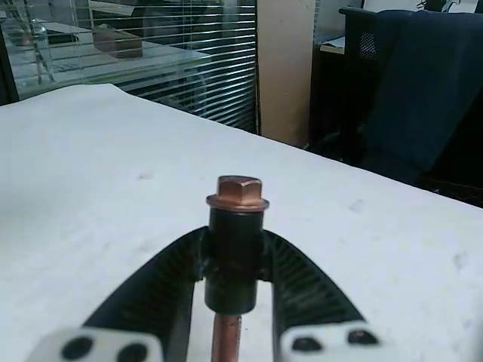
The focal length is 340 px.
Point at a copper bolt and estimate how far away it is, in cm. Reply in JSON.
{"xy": [227, 326], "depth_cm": 12.8}
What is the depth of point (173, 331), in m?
0.082
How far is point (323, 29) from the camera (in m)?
1.512
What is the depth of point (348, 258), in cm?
30.9
